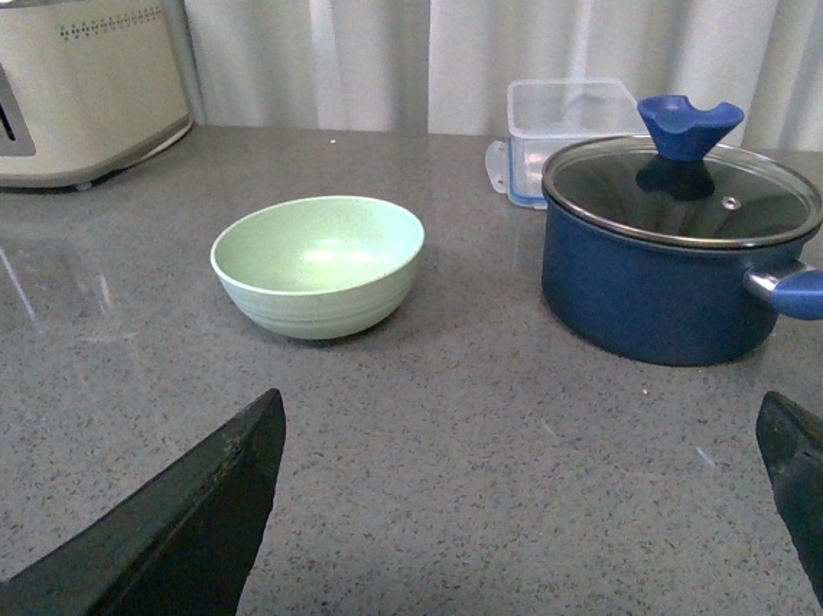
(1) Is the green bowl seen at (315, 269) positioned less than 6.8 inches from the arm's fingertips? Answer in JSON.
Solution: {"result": false}
